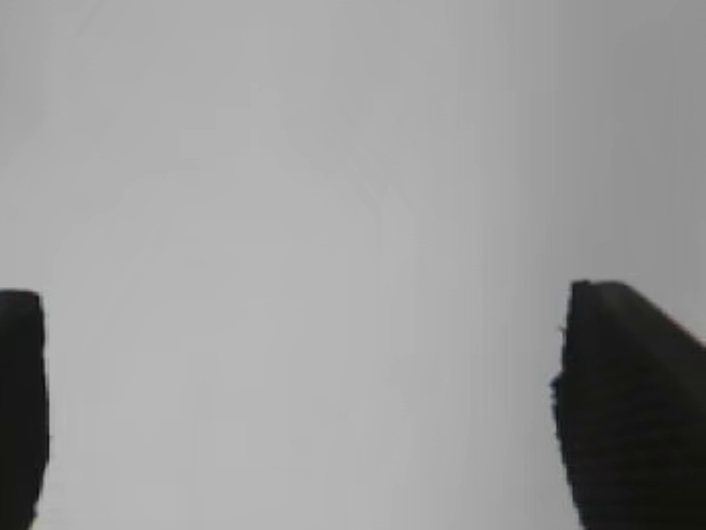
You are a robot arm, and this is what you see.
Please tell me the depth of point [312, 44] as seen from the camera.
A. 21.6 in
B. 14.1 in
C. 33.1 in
B.
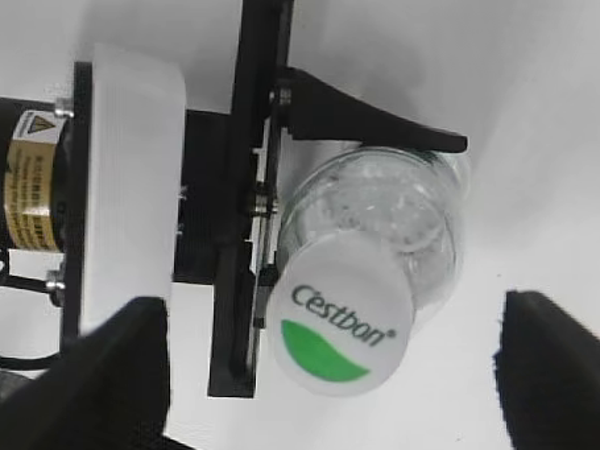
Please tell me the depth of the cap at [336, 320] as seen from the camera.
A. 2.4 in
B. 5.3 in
B.
